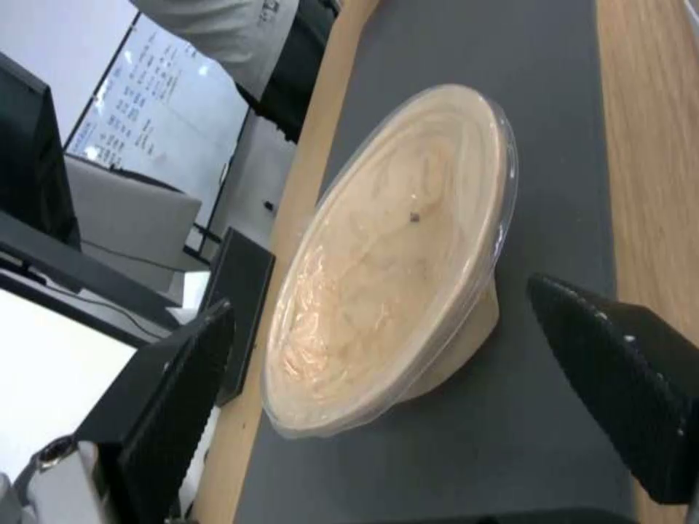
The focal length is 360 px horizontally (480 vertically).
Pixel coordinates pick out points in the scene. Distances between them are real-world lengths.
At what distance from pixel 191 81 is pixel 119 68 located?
1.522ft

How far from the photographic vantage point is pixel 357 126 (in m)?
0.496

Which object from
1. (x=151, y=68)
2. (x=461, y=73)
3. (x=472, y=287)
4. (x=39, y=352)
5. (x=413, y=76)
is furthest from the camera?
(x=151, y=68)

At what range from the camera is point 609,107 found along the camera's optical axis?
173 millimetres

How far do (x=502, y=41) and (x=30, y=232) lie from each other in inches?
31.17

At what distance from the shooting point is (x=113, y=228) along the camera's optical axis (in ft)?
4.930

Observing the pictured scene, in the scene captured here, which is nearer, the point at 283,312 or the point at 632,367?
the point at 632,367

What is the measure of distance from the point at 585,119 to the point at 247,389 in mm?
486

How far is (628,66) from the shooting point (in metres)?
0.172

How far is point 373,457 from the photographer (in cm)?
23.4

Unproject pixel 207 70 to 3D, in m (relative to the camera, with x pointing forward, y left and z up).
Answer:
(2.725, 1.104, 1.159)

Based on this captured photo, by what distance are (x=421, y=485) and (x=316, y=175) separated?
1.525ft

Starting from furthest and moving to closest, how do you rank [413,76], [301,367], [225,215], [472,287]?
1. [225,215]
2. [413,76]
3. [301,367]
4. [472,287]

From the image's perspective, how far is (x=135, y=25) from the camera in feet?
8.100

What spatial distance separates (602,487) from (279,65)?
4.203ft

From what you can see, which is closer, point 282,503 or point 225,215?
point 282,503

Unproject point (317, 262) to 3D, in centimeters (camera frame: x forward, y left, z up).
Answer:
(26.8, 2.4, 0.3)

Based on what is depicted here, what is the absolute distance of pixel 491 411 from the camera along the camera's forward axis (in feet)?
0.565

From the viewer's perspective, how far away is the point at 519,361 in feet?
0.552

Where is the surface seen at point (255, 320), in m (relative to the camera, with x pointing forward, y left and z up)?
(0.593, 0.158, -0.067)

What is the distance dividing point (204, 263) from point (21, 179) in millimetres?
1983

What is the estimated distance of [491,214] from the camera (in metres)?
0.120

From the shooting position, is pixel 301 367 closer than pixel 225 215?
Yes
